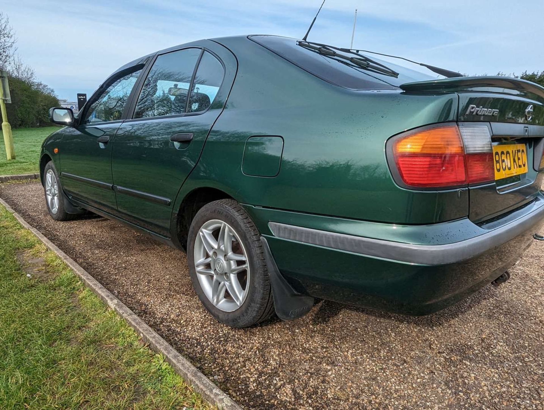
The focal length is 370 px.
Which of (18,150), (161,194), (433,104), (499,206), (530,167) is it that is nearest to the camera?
(433,104)

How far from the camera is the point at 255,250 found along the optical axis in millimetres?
1868

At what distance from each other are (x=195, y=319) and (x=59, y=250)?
63.9 inches

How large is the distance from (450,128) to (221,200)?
3.92ft

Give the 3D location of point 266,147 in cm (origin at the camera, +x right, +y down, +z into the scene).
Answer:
(-3, -28, 177)

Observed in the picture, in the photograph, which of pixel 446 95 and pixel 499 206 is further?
pixel 499 206

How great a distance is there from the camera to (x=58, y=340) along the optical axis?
195 centimetres

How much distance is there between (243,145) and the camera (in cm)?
188

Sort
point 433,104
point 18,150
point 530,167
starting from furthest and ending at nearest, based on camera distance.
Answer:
point 18,150 > point 530,167 > point 433,104

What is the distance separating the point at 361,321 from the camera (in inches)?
88.5

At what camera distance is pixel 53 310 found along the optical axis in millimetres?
2250

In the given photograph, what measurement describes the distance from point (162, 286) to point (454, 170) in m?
2.09

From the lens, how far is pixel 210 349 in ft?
6.38

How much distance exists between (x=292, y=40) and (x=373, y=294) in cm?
162

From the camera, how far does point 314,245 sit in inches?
63.8

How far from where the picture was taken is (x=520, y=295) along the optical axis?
8.75 ft

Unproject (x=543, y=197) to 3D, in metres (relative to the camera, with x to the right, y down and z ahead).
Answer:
(1.65, -0.05, 2.25)

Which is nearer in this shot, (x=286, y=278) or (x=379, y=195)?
(x=379, y=195)

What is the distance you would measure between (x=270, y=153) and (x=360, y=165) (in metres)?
0.47

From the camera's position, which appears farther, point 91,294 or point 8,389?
point 91,294

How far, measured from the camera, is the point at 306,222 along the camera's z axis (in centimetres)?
164

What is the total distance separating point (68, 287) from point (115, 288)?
30cm

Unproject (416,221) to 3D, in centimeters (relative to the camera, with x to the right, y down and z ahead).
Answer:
(55, 6, 139)
